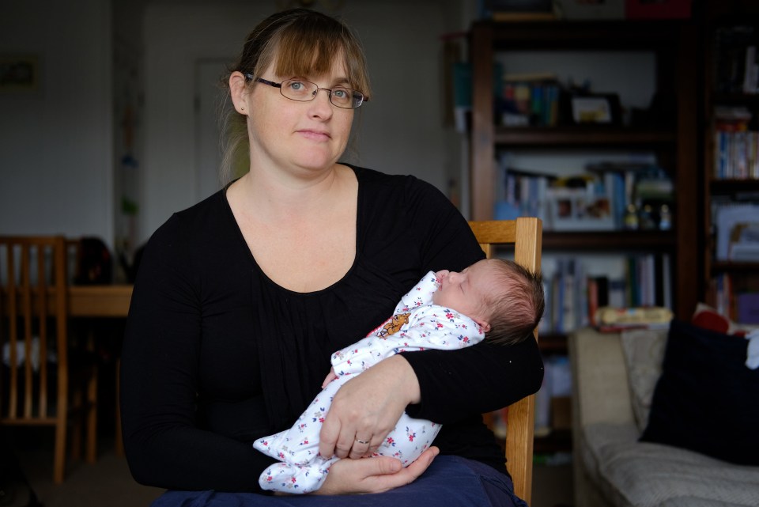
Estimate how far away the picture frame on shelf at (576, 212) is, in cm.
401.2
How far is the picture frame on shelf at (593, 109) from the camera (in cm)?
397.9
